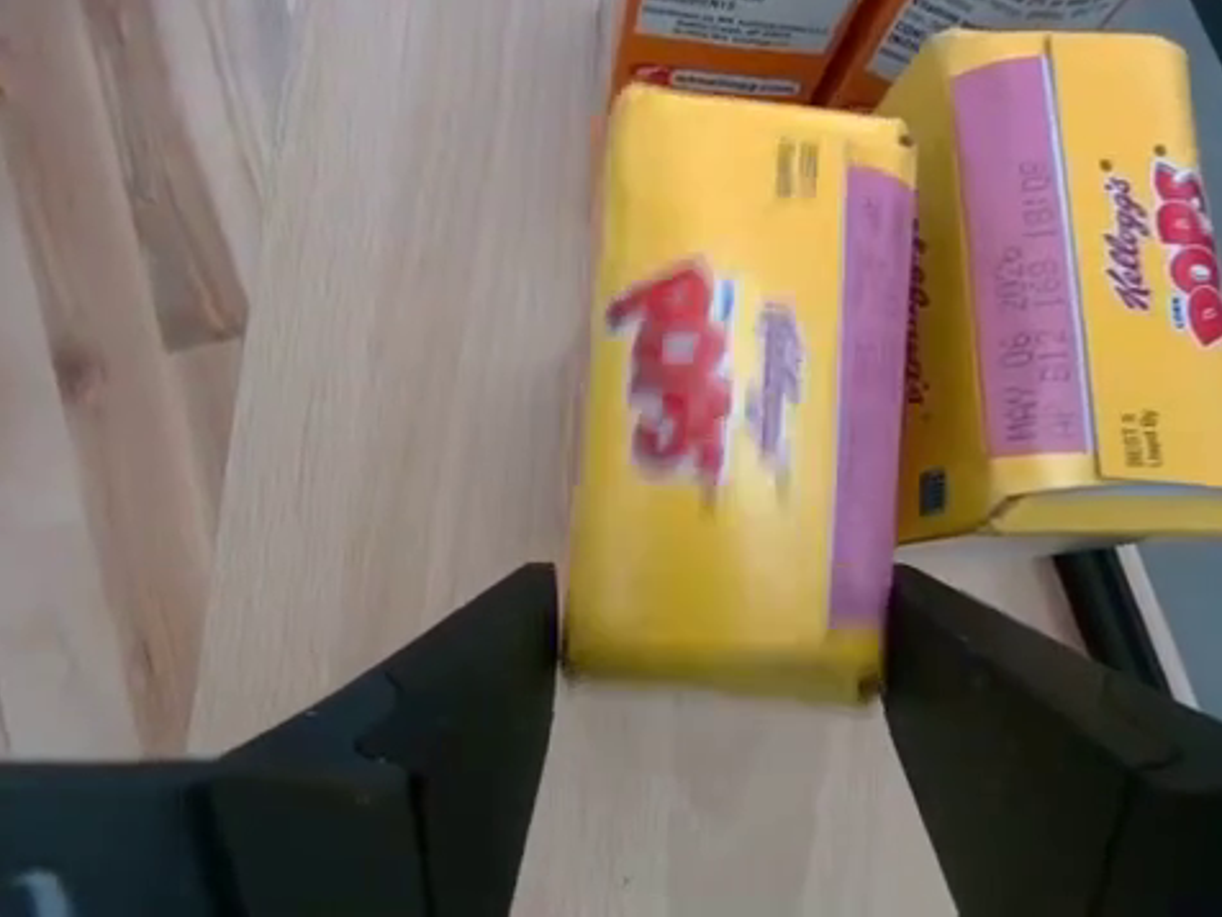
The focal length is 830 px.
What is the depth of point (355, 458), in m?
0.21
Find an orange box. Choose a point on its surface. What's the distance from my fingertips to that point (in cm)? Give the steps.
Where the fingertips would meet: pixel (721, 602), depth ≈ 10.9 cm
Orange box: pixel (748, 44), depth ≈ 15.7 cm
Ahead = object depth - fingertip depth = 15.7 - 10.9 = 4.8 cm
Right of the fingertips ≈ 1.0 cm
Down from the fingertips ≈ -9.7 cm
Distance = √(ahead² + right² + down²) = √(4.8² + 1.0² + (-9.7)²) = 10.9 cm
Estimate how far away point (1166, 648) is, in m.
0.38
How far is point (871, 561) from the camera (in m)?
0.09
